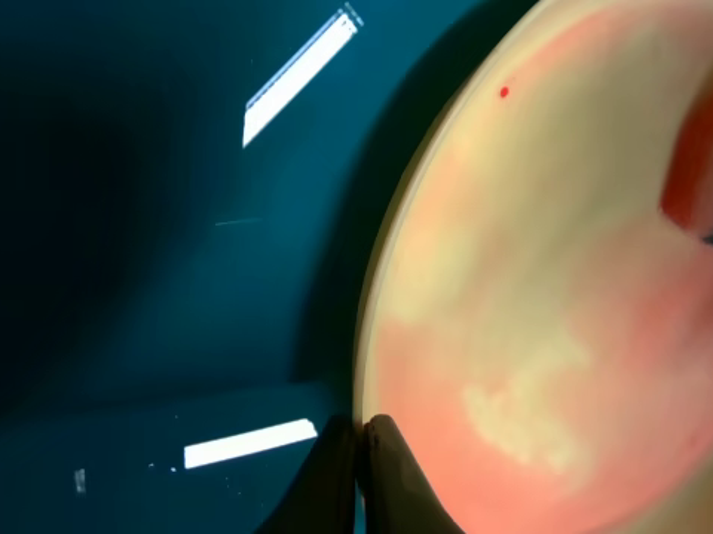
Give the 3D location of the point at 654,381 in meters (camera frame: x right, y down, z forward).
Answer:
(0.093, 0.036, 0.148)

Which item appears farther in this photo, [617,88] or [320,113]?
[617,88]

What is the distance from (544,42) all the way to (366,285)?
0.066 meters

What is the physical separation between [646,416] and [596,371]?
33 mm

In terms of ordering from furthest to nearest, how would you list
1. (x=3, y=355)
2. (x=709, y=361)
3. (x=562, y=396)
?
(x=709, y=361) → (x=562, y=396) → (x=3, y=355)

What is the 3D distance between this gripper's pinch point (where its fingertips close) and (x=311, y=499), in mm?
34

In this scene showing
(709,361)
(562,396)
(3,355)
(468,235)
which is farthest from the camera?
(709,361)

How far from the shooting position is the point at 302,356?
0.107 meters

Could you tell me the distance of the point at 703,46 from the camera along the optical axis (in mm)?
120

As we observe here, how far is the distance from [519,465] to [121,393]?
106 millimetres

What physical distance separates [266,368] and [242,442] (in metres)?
0.019

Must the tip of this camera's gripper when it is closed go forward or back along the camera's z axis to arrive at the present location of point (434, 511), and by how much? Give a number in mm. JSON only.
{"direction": "back", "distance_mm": 36}

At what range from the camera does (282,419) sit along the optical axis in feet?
0.363

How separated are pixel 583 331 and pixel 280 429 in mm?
84

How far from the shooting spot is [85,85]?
81 millimetres

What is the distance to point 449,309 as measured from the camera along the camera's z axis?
0.114m

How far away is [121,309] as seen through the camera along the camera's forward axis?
0.302ft

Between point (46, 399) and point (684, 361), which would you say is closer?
point (46, 399)

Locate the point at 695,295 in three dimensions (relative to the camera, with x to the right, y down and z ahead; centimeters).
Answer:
(10.3, 0.9, 14.5)

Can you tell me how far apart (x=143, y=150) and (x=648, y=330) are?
14.1 cm

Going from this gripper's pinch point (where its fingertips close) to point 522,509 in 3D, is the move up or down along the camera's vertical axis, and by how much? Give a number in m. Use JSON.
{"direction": "down", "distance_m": 0.038}

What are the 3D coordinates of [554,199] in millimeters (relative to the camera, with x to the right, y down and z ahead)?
(48, -16, 116)

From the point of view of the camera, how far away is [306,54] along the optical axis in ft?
0.299

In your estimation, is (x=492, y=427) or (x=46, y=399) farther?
(x=492, y=427)

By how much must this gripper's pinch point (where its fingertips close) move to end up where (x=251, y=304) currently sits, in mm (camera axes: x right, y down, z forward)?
(-21, -26, 5)

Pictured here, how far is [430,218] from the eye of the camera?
0.106m

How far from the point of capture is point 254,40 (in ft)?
0.287
